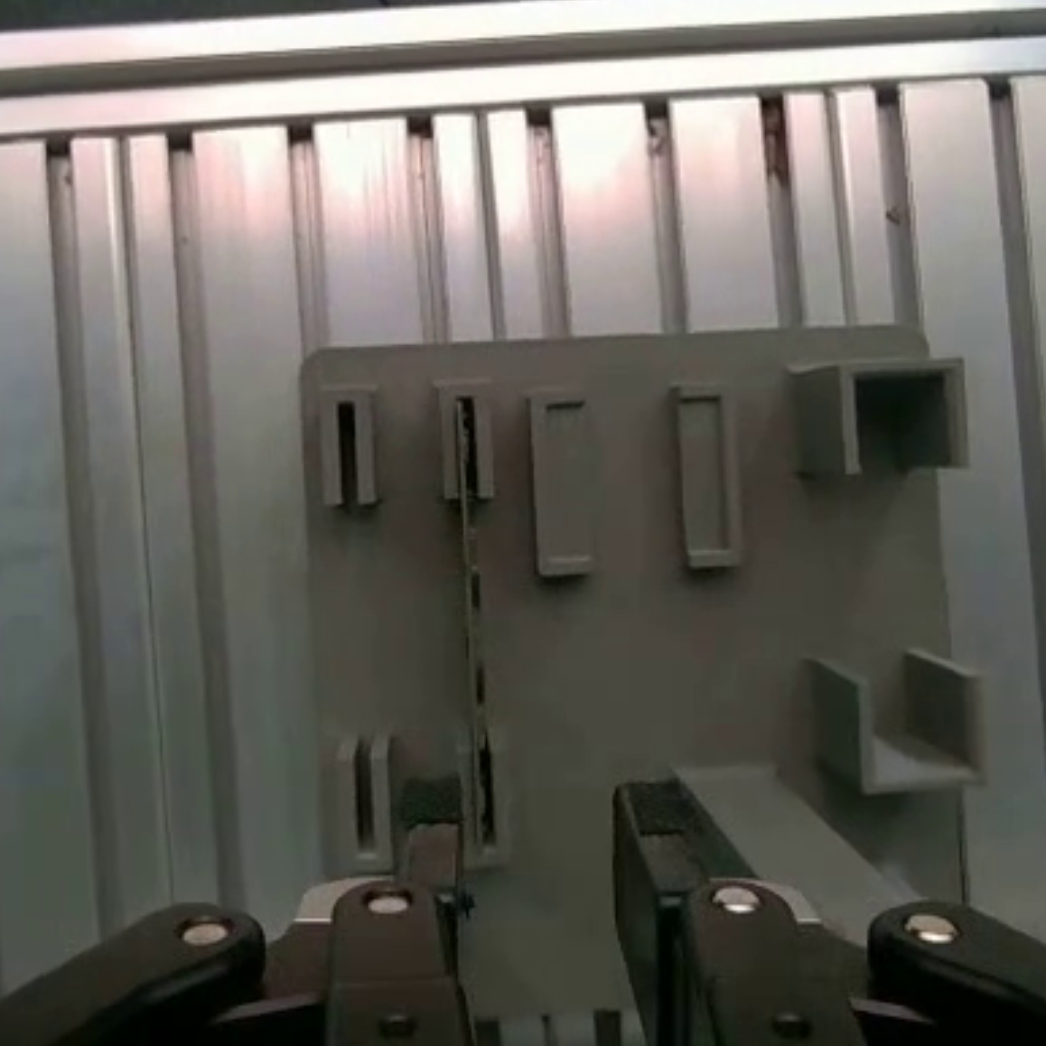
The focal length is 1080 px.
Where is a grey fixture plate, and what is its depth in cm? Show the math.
Position in the image: (708, 567)
Edge pixels: (317, 687), (902, 661)
Apparent span = √((902 − 317)² + (687 − 661)²) = 586 px
True span ≈ 19.0 cm
Depth = focal length × true span / apparent span = 1080 × 19.0 / 586 = 35.0 cm
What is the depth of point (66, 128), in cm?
35.2
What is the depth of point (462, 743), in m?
0.339
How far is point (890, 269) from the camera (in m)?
0.366
